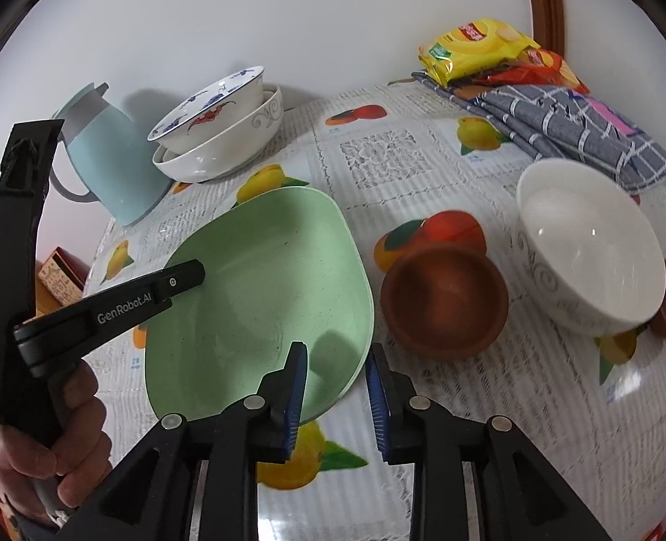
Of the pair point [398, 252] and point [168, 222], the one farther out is point [168, 222].
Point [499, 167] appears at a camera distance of 8.5in.
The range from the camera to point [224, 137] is 9.9in.
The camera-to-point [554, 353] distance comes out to 4.9in.
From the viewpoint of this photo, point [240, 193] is 10.6in away.
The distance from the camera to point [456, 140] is 9.8in.
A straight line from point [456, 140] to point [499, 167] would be 2.4in long.
